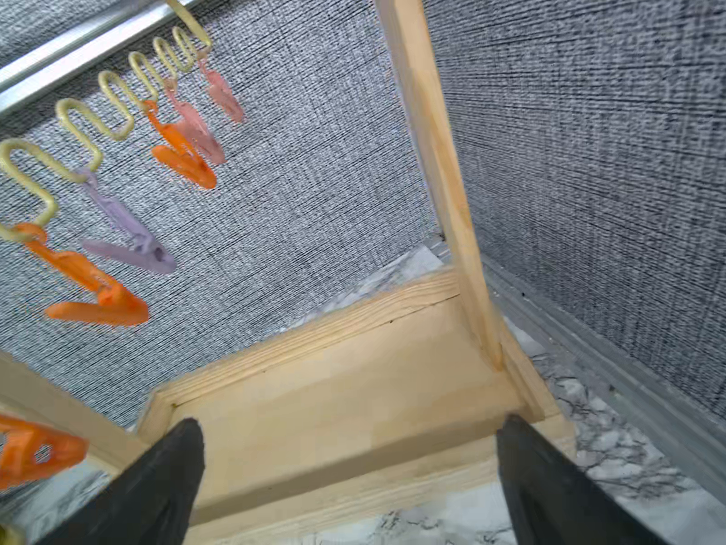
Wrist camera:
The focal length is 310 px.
Question: Which one is farther, camera-wise: point (260, 261) or point (492, 114)? Answer in a sentence.
Answer: Of the pair point (260, 261) and point (492, 114), the one farther out is point (260, 261).

Question: Tell me the distance between point (379, 225) and point (260, 261). Answer in a sentence.
Answer: Measured in 3D, the distance from point (379, 225) to point (260, 261) is 22.4 cm.

Question: Need depth of point (379, 225) from the camera. Answer in a sentence.
Answer: Point (379, 225) sits 57.0 cm from the camera.

Question: Camera-to-point (685, 468) range? Answer in a sentence.
Answer: Measured from the camera, point (685, 468) is 26.1 cm away.

Question: How much distance separates the camera from point (219, 247)? Answer in a sentence.
Answer: Point (219, 247) has a depth from the camera of 49.5 cm.

Question: How far away from the viewer does point (340, 428) sit? Answer in a sentence.
Answer: Point (340, 428) lies at roughly 39.6 cm from the camera.

Question: the depth at point (400, 327)? Answer in a sentence.
Answer: Seen from the camera, point (400, 327) lies at a depth of 47.0 cm.

Question: How far is point (685, 468) from point (340, 428)? Answer in a sentence.
Answer: In the real scene, point (685, 468) and point (340, 428) are separated by 32.1 cm, point to point.

